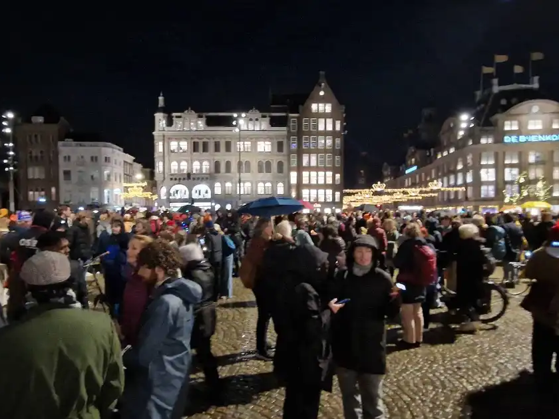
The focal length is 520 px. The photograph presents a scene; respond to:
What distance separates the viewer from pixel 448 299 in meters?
9.42

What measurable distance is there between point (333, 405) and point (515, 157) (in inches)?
2626

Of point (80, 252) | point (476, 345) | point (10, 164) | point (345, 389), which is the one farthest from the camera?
point (10, 164)

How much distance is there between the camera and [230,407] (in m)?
5.52

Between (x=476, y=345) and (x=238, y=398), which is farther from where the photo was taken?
(x=476, y=345)

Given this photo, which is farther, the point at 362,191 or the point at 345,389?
the point at 362,191

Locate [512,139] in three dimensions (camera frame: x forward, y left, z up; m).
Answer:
(64.65, -28.38, 8.57)

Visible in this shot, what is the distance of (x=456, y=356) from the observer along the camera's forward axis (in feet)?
24.3

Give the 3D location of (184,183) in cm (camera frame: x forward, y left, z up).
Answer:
(6621, 1234, 340)

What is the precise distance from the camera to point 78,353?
2.29 meters

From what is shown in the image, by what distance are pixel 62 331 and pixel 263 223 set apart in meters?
5.69

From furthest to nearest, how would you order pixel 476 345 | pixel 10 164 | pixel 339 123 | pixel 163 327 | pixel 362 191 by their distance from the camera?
pixel 339 123, pixel 362 191, pixel 10 164, pixel 476 345, pixel 163 327

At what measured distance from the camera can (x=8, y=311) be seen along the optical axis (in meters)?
3.88

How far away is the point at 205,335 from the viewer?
18.1ft

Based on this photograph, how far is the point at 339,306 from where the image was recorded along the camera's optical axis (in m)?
4.34

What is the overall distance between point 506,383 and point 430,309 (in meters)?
3.84

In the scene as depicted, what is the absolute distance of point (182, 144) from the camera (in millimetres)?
66634

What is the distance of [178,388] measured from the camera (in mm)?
3369

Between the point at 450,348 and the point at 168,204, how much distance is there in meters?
60.8

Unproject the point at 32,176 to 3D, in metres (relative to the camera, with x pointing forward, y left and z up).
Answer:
(64.85, 31.71, 4.23)

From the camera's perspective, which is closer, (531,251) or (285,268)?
(285,268)

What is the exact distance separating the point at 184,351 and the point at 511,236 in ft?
40.8

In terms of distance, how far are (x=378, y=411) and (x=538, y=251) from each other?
2991 mm
